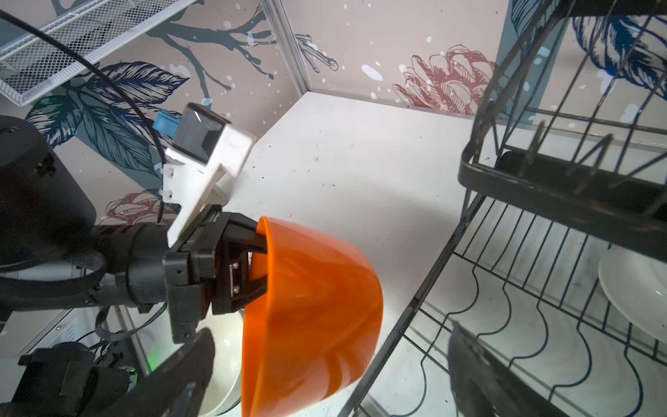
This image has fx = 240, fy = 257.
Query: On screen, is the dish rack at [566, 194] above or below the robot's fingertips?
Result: The dish rack at [566, 194] appears above the robot's fingertips in the photo.
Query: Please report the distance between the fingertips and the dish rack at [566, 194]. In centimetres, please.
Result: 12.3 cm, roughly.
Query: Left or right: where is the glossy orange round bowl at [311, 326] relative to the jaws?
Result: Left.
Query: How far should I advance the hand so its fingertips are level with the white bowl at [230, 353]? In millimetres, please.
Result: The white bowl at [230, 353] is 166 mm ahead.
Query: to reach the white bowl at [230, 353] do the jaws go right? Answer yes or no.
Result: no
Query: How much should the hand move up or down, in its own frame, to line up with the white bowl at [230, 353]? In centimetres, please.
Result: The up/down offset of the white bowl at [230, 353] from the tool axis, in the end effector's frame, is 26.6 cm down.
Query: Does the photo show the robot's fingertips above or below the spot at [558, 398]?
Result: In the photo, the robot's fingertips are above the spot at [558, 398].
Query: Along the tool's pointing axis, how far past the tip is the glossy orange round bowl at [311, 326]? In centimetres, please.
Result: 2.6 cm more.
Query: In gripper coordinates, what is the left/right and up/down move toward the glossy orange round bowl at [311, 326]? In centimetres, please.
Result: The gripper should go 1.0 cm left and 2.6 cm down.
